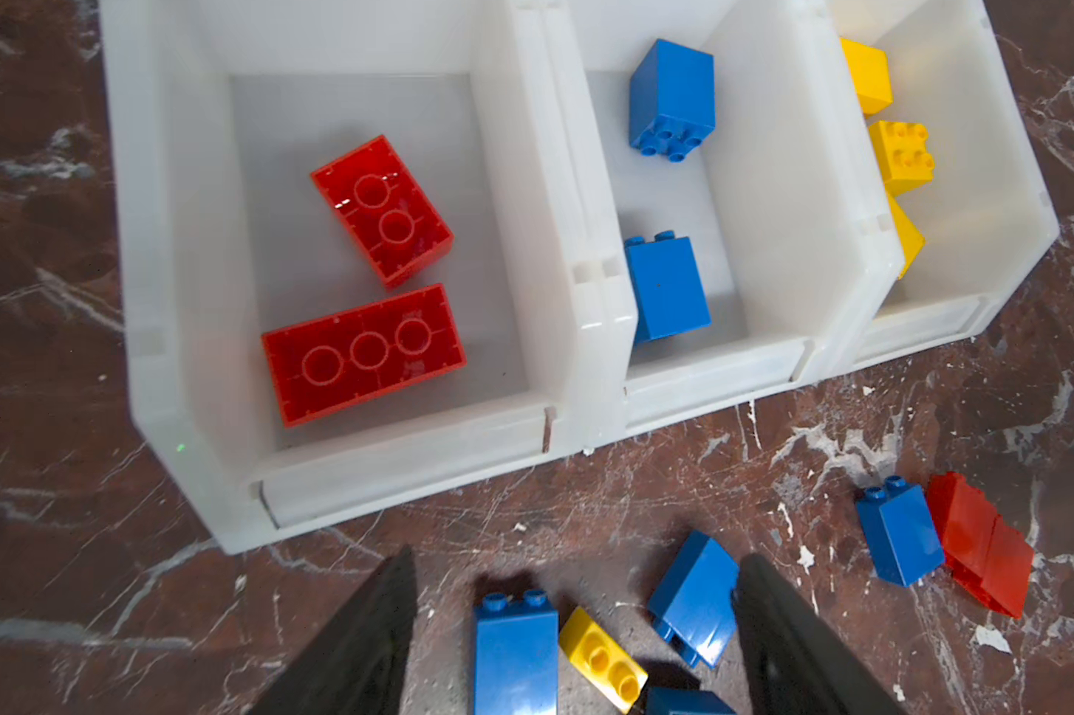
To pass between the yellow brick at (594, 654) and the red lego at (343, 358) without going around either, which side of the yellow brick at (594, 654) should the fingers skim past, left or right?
left
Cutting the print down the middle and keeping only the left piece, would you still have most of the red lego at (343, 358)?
yes
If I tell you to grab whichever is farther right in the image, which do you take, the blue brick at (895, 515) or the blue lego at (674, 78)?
the blue brick
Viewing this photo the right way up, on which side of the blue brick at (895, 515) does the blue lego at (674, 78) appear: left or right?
left
